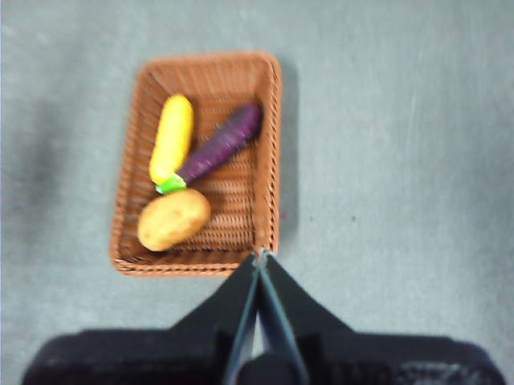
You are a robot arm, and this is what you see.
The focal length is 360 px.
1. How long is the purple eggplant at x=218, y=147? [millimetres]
around 155 mm
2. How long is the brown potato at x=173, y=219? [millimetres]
around 90 mm
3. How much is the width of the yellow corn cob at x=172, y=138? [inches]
1.8 in
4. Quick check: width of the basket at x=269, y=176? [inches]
I'd estimate 7.5 in.
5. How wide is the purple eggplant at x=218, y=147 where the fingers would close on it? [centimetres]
It measures about 3.4 cm.
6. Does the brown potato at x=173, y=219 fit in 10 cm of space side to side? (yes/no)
Yes
